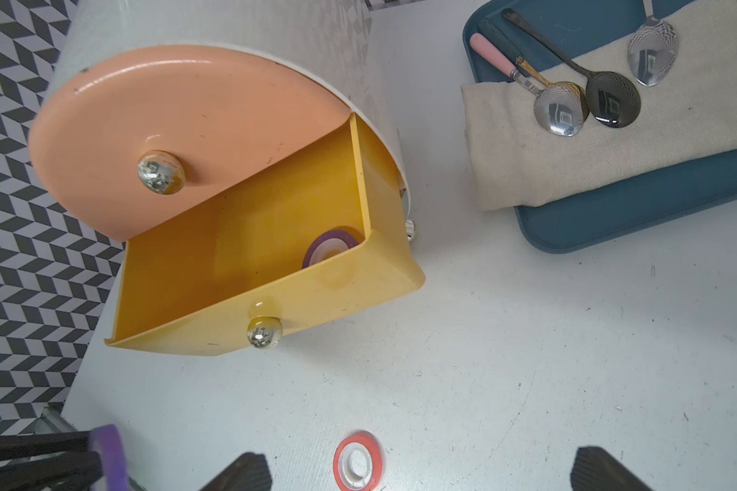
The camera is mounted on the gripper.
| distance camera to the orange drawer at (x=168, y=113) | 16.7 cm. |
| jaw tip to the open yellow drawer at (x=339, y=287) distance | 12.0 cm. |
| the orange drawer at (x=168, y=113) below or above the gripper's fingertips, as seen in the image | Above. |
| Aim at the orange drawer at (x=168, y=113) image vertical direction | Up. |
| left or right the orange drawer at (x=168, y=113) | Left. |
